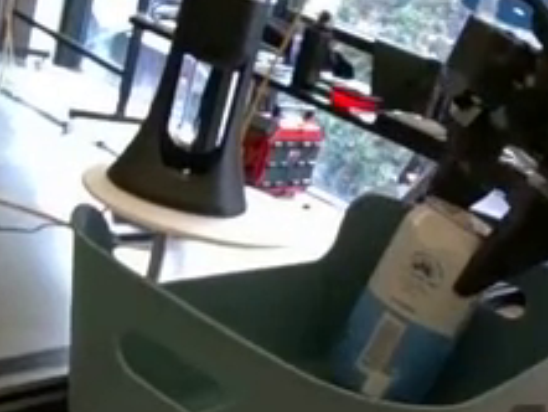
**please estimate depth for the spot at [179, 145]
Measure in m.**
1.46

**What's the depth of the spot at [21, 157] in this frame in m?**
3.70

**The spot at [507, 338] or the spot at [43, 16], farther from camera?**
spot at [43, 16]

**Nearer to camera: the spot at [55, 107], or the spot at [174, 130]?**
spot at [174, 130]

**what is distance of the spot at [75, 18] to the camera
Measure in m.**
4.26

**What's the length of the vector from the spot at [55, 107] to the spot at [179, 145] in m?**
2.79

